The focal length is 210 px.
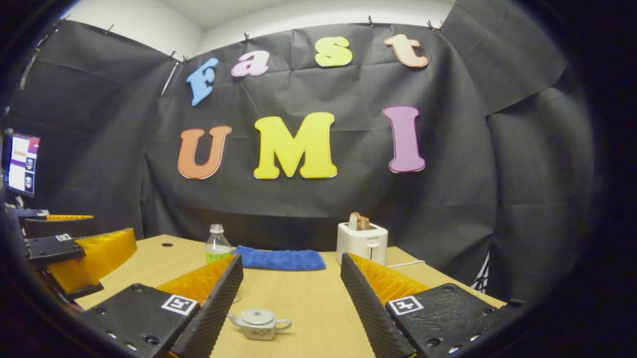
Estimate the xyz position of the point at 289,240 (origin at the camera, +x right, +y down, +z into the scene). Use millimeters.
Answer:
(-115, 288, 775)

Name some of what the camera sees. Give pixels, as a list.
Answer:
- teapot (258, 323)

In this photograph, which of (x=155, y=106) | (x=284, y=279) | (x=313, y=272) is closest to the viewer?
(x=284, y=279)

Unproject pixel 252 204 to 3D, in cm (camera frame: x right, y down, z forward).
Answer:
(-27.4, 12.6, 79.1)

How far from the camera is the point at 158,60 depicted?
0.838 meters

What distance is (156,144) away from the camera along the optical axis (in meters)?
0.867

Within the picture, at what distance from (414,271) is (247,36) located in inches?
66.61

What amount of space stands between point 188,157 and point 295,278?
818 mm

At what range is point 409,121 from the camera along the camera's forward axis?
2.342ft

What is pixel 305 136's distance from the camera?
814 millimetres

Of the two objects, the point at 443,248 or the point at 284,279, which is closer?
the point at 284,279

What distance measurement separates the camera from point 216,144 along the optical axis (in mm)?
852

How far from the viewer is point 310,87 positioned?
84.8 centimetres

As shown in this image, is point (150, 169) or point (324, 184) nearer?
point (324, 184)

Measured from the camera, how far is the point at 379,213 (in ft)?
2.464

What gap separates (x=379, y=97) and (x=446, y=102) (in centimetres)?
33.0

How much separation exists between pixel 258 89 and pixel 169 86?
783mm

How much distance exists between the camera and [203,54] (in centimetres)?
99.5
